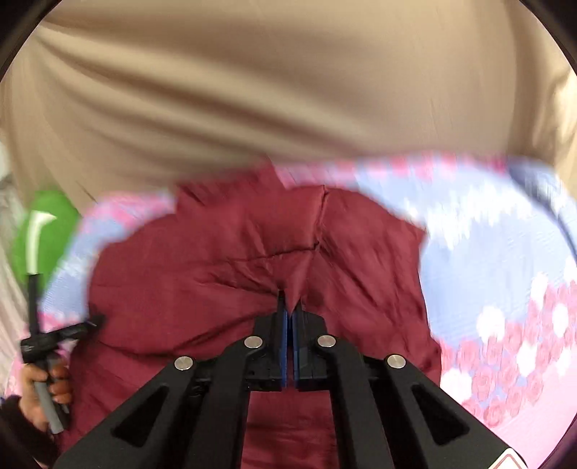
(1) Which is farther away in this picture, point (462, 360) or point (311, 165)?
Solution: point (311, 165)
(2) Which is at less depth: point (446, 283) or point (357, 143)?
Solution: point (446, 283)
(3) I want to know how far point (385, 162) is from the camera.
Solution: 33.8 centimeters
